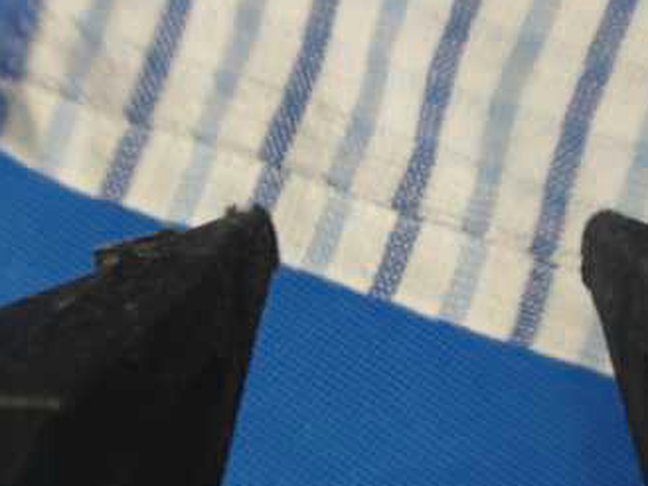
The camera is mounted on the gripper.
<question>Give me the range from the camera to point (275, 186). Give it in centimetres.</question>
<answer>approx. 24.3cm</answer>
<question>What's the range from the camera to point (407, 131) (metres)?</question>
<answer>approx. 0.241m</answer>
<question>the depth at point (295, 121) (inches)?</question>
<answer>approx. 9.6in</answer>
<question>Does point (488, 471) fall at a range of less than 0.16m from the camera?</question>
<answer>no</answer>
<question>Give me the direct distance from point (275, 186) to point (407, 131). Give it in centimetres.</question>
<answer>approx. 2.7cm</answer>
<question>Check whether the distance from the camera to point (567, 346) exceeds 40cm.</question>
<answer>no</answer>
